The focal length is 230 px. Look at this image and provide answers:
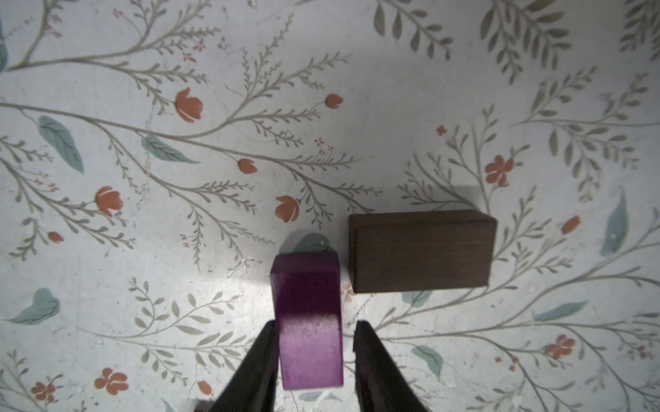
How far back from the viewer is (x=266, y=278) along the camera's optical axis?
0.366 ft

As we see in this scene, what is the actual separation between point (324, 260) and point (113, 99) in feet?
0.342

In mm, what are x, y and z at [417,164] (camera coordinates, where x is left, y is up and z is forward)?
(-43, 15, 102)

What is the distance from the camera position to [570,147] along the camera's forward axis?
0.338 ft

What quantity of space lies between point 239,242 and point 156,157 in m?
0.048

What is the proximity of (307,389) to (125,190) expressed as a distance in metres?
0.118

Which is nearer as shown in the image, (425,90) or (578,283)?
(425,90)

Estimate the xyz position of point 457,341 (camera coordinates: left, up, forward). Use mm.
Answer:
(-74, -70, 125)

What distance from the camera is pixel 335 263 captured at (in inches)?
3.87

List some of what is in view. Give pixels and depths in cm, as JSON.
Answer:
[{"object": "dark brown block", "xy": [421, 250], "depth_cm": 9.6}, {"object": "purple block", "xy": [303, 285], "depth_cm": 9.7}]

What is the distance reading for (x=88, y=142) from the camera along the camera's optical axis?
0.310 ft

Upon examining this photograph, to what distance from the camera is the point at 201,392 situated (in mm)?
125

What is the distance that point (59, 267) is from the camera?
0.106m

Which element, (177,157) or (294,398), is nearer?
(177,157)

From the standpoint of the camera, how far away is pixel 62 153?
3.74 inches

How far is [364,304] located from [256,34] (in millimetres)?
121

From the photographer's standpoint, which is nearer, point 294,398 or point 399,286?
point 399,286

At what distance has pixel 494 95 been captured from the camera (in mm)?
97
